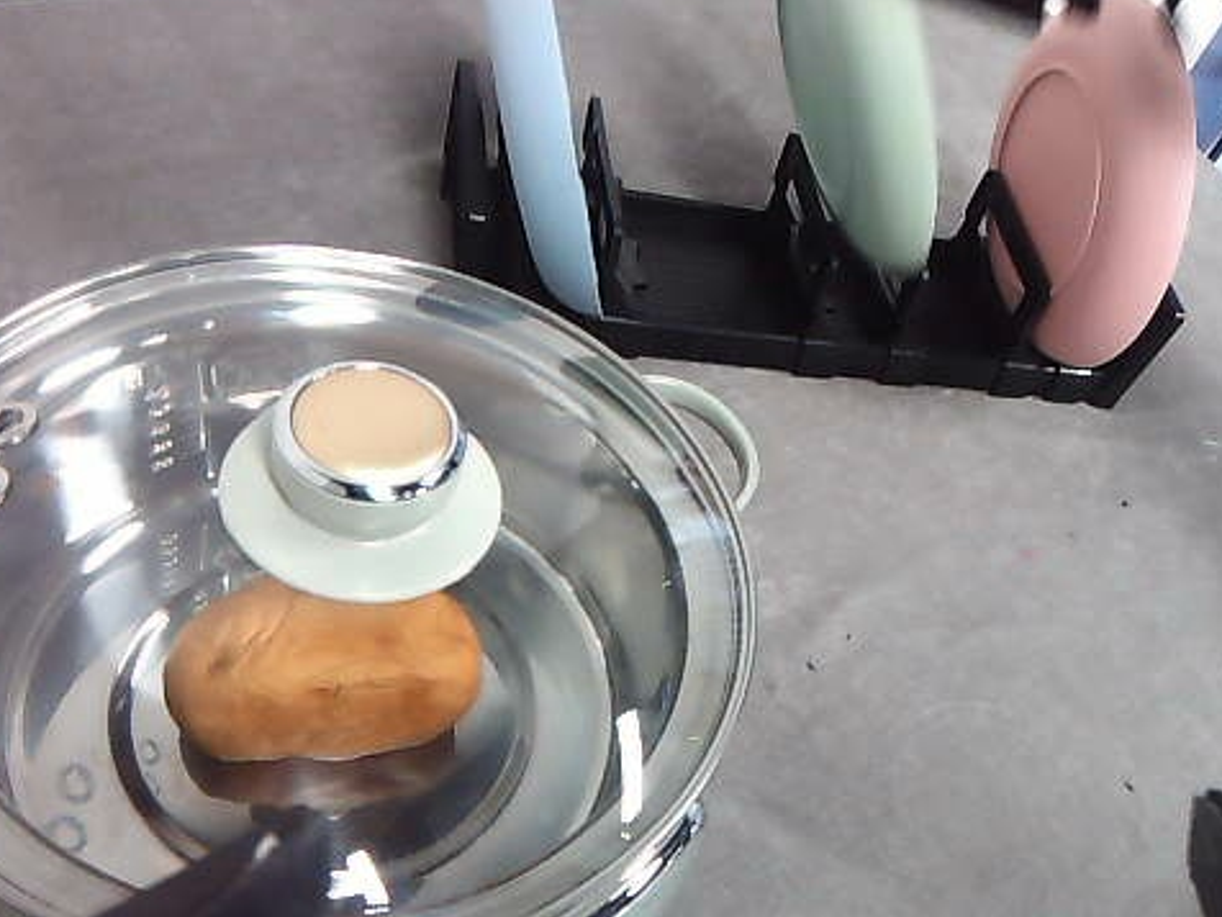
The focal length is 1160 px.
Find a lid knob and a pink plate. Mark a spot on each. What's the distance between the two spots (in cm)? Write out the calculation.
Lid knob: pixel (365, 435), depth ≈ 29.3 cm
Pink plate: pixel (1092, 178), depth ≈ 59.6 cm
Offset across the image ≈ 30.8 cm
Depth offset = 59.6 − 29.3 = 30.3 cm
Total distance = √(offset across the image² + depth offset²) = √(30.8² + 30.3²) = 43.2 cm
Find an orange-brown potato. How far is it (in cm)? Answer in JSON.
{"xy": [324, 669], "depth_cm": 35.6}
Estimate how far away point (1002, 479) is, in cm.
66.2
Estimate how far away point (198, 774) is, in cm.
38.8
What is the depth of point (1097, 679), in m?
0.594
